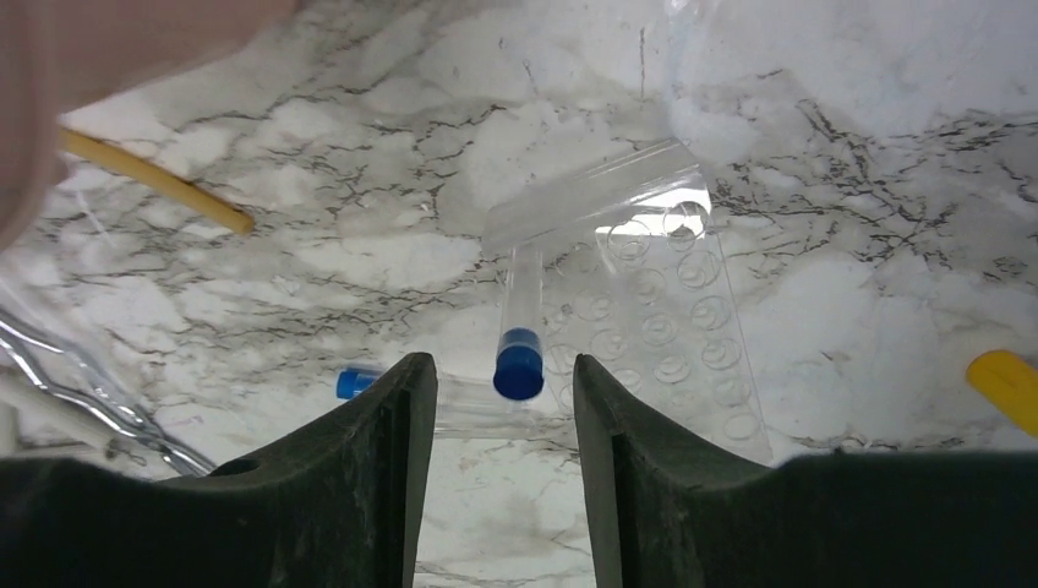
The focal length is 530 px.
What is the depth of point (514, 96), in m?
0.19
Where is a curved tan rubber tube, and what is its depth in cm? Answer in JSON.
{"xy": [102, 153], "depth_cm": 19.8}
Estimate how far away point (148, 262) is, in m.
0.22
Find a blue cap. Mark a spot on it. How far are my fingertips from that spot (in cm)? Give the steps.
Where the fingertips would meet: at (503, 364), depth ~ 14.9 cm
Blue cap: at (520, 366), depth ~ 13.6 cm
Ahead = object depth - fingertip depth = 13.6 - 14.9 = -1.3 cm
Right of the fingertips ~ 0.5 cm
Down from the fingertips ~ -0.1 cm
Total distance = sqrt(ahead**2 + right**2 + down**2) = sqrt((-1.3)**2 + 0.5**2 + (-0.1)**2) = 1.4 cm
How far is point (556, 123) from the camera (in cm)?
19.2
